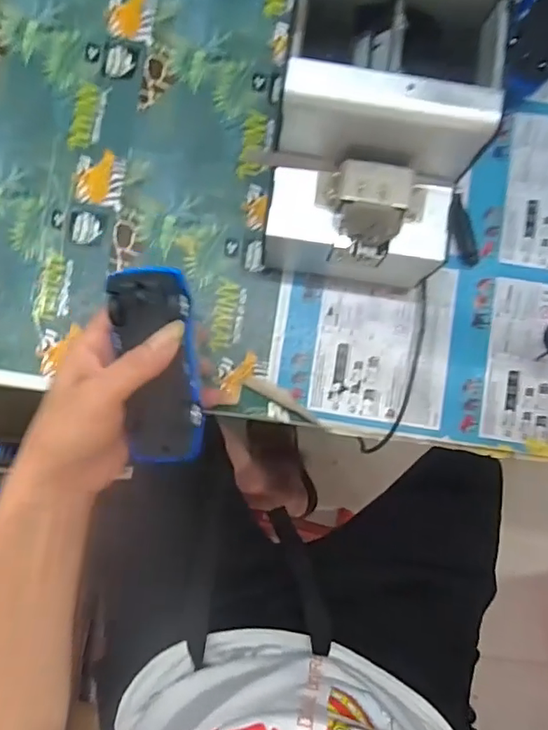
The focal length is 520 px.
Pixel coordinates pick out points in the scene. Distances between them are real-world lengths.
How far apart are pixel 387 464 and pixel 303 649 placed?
60.8 centimetres

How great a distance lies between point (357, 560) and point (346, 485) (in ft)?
1.805

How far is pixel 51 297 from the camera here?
0.411 meters

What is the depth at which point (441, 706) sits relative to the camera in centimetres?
49.4

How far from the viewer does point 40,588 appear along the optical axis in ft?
1.074

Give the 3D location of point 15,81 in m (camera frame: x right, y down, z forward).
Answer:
(-0.214, -0.234, 0.426)

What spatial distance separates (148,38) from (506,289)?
0.367 metres

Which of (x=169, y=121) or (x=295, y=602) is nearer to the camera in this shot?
(x=169, y=121)

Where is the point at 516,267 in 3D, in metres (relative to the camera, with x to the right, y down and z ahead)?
(0.203, -0.081, 0.431)

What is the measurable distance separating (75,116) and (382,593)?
1.718 feet

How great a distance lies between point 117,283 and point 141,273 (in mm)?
16

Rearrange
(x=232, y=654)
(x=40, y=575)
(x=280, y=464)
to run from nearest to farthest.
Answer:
(x=40, y=575), (x=232, y=654), (x=280, y=464)

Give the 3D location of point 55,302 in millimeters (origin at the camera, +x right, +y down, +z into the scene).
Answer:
(-174, -50, 411)

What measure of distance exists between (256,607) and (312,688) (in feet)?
0.416

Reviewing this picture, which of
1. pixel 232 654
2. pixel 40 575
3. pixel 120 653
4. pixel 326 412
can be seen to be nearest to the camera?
pixel 40 575

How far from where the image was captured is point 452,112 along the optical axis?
290 millimetres

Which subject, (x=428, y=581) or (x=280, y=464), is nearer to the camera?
(x=428, y=581)

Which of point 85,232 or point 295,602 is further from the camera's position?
point 295,602

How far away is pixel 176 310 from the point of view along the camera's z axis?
326mm

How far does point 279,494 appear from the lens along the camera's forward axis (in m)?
0.995

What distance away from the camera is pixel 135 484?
60.9 centimetres

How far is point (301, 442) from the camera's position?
112.5 cm

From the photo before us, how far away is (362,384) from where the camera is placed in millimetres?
416
